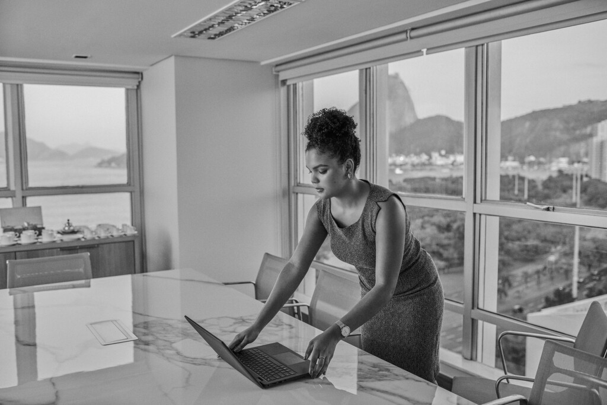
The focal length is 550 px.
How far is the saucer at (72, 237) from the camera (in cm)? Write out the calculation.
Opposite edges: (59, 238), (83, 236)
Physical size ~ 21.0 cm
Apparent size = sqrt((83 - 59)**2 + (238 - 236)**2) = 24 px
Depth = focal length * physical size / apparent size = 550 * 21.0 / 24 = 481.2 cm
